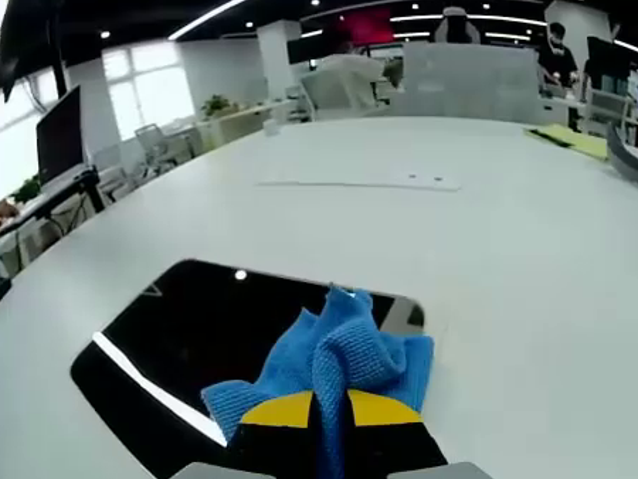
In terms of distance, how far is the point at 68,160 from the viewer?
58.2cm

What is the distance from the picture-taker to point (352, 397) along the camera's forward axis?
9.8cm

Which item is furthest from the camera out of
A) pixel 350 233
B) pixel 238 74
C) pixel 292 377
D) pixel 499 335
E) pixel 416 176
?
pixel 238 74

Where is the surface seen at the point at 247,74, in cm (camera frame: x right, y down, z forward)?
(-160.7, -379.7, 593.7)

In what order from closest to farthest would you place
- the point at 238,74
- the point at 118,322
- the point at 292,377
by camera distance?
the point at 292,377
the point at 118,322
the point at 238,74

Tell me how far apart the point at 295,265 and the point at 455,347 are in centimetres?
14.2

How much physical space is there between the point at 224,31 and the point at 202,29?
0.71 m

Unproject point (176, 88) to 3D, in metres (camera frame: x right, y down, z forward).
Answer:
(-2.630, -2.868, 4.610)

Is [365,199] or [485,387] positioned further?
[365,199]

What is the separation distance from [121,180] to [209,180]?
13.134 ft

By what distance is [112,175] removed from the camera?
3.36 meters

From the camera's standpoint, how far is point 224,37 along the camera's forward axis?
17.334 feet

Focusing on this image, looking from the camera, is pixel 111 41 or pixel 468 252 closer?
pixel 468 252

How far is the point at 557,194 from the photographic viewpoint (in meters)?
0.28

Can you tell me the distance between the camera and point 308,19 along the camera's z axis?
5.55 m

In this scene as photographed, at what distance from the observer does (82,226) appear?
1.773ft

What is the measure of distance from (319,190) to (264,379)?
0.29 metres

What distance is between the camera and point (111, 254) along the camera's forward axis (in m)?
0.35

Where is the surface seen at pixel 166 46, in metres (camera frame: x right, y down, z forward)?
(-2.844, -3.732, 4.238)

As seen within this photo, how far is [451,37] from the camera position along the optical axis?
5.375ft

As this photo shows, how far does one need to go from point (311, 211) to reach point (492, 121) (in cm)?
73.8

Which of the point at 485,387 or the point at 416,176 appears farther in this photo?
the point at 416,176

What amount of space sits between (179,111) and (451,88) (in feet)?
17.35
